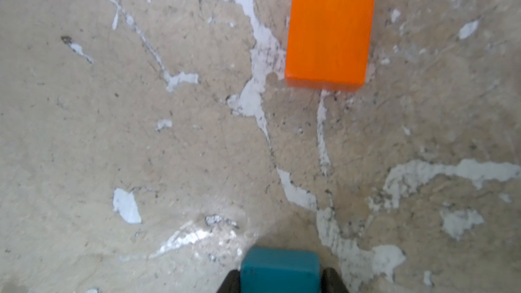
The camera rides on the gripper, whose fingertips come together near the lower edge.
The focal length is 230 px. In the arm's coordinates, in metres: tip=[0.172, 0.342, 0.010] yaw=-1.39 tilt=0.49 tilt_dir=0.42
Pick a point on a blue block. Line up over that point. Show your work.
Blue block: at (280, 275)
Going straight down, the gripper lands at: (281, 283)
Offset right in the image ≈ 0.001 m
Offset up in the image ≈ 0.008 m
Image right, in the arm's axes = (cos(yaw), sin(yaw)) = (cos(-1.39), sin(-1.39)) = (0.180, -0.984)
Image up, in the arm's axes = (-sin(yaw), cos(yaw)) = (0.984, 0.180)
Move = offset right * image right + offset up * image up = 0.001 * (0.180, -0.984) + 0.008 * (0.984, 0.180) = (0.008, 0.000) m
New position = tip + move = (0.172, 0.342) + (0.008, 0.000) = (0.180, 0.342) m
Distance to move = sqrt(0.008^2 + 0.000^2) = 0.008 m
Already lined up (within 0.02 m)? 0.008 < 0.02, so yes
